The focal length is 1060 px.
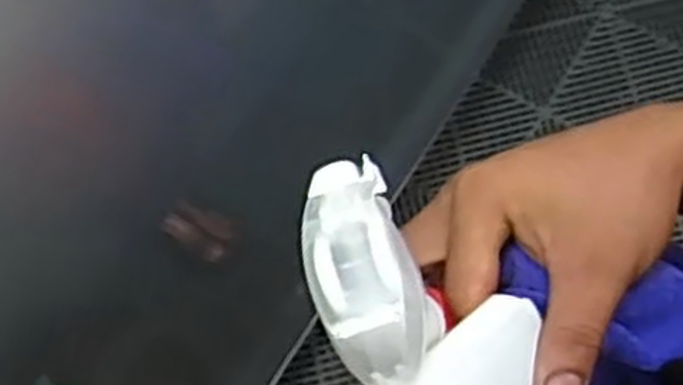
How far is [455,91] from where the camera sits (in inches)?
53.23

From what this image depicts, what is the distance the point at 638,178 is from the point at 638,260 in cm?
3.5

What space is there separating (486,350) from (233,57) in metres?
0.880

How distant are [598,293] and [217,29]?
33.88 inches

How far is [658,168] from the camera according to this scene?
0.415 meters

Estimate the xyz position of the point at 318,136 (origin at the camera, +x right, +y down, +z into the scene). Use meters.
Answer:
(-0.027, -0.067, 1.274)

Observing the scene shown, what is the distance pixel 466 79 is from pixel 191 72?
1.170ft

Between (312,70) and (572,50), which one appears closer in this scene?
(312,70)

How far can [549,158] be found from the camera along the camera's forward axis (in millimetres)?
417

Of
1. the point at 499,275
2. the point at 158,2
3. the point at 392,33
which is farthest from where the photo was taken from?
the point at 392,33

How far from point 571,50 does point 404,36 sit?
1.367 ft

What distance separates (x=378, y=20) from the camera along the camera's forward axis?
1.255 meters

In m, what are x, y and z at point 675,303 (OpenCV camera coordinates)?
(0.134, 0.044, 0.418)

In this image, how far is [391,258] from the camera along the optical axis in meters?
0.378

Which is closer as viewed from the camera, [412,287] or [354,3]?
[412,287]

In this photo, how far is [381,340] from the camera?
14.77 inches

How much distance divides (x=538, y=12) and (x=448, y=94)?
1.126 feet

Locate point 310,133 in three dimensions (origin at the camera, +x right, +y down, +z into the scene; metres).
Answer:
(-0.037, -0.069, 1.254)

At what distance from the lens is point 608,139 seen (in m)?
0.425

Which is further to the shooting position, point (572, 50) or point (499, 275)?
point (572, 50)

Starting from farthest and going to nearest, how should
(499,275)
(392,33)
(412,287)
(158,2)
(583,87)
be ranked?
(583,87) > (392,33) > (158,2) > (499,275) > (412,287)

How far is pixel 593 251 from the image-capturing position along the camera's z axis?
39.8 cm

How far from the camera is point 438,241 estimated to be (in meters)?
0.437
